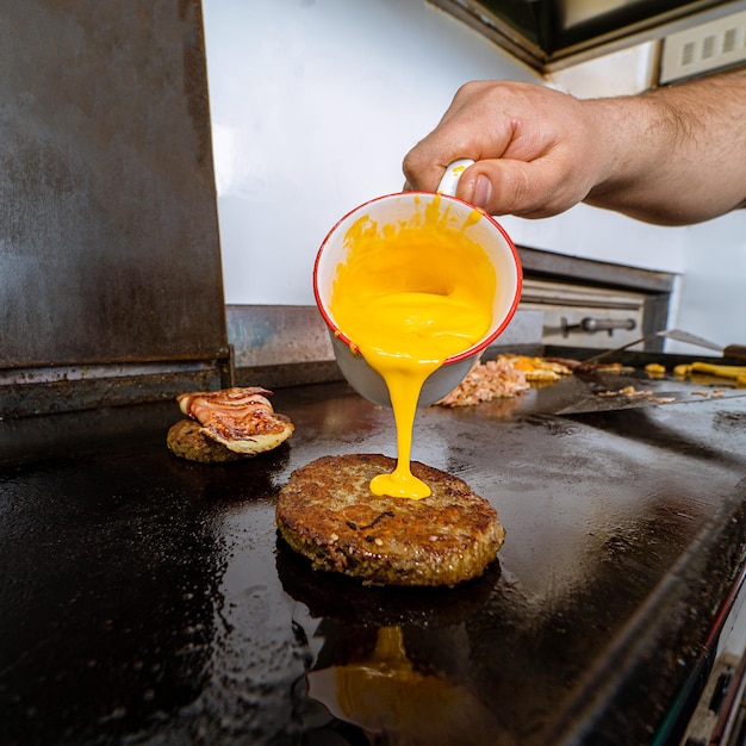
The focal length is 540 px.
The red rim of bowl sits 27cm from the camera.
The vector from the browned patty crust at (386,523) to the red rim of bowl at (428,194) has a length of 16cm.
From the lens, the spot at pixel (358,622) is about 20cm away.
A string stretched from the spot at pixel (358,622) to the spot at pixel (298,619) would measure 2cm.
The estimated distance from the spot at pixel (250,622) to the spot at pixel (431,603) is 7cm.
